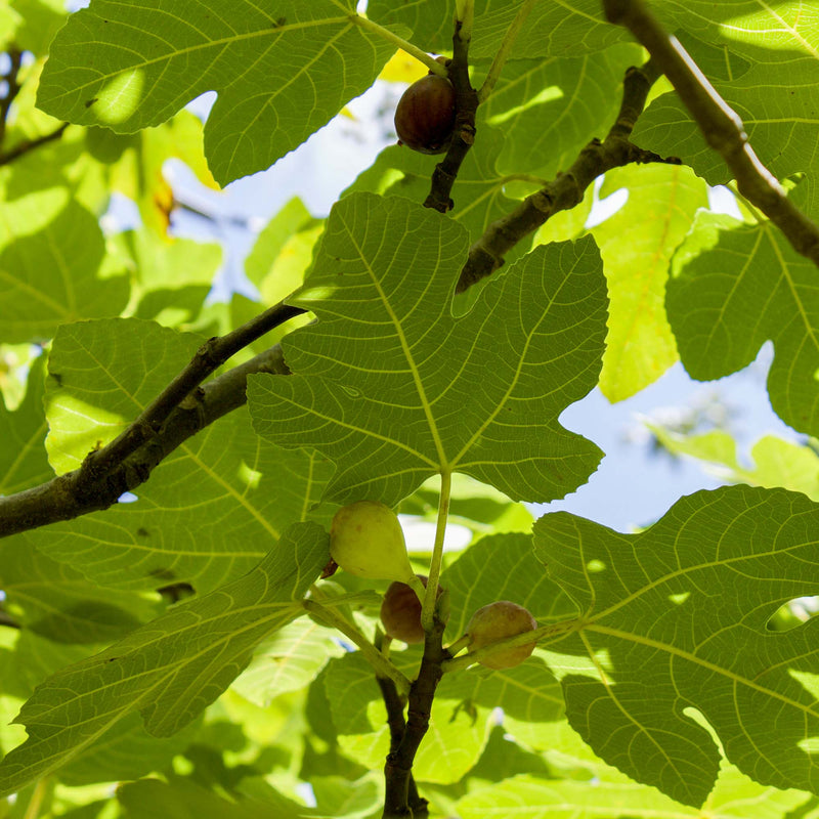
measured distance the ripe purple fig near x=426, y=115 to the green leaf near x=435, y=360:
14 centimetres.
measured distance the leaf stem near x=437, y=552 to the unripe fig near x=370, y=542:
3 centimetres.
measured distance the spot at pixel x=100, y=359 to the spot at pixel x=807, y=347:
50 centimetres.
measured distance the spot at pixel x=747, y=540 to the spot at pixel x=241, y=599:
25 centimetres.
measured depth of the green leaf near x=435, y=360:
67 centimetres.
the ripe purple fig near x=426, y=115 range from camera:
73 centimetres.
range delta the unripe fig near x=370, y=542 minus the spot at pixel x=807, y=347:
-32 centimetres.
